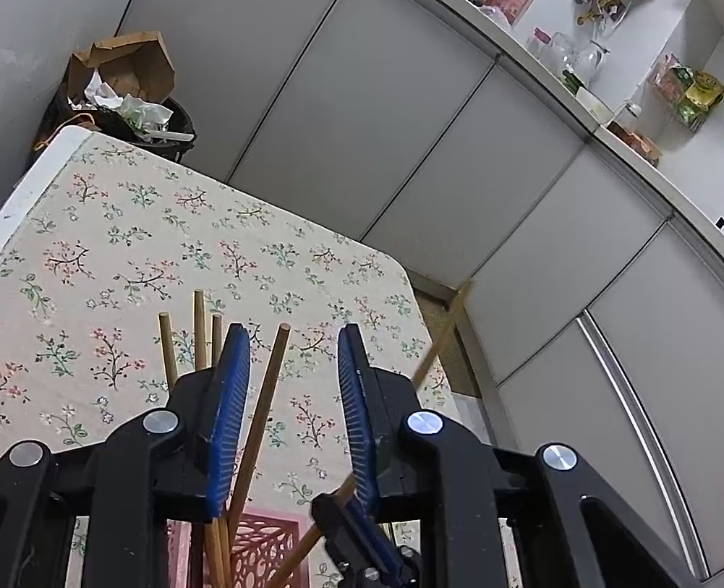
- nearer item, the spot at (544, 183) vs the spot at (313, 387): The spot at (313, 387)
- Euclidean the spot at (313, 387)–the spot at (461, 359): 0.949m
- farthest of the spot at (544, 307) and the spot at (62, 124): The spot at (544, 307)
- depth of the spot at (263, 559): 0.248m
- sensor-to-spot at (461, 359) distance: 1.348m
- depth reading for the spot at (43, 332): 0.303m
